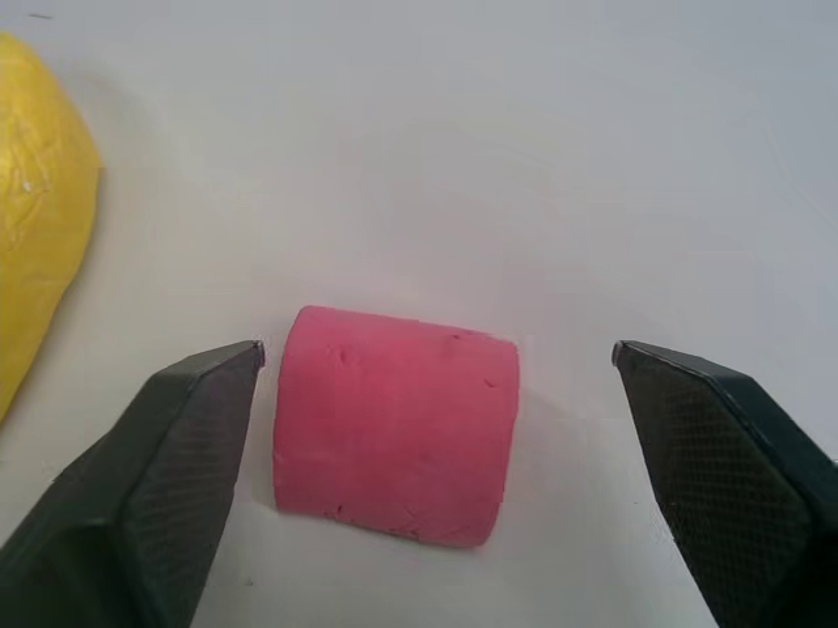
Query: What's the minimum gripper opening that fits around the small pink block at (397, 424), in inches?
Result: 1.7 inches
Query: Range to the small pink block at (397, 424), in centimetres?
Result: 9.4 centimetres
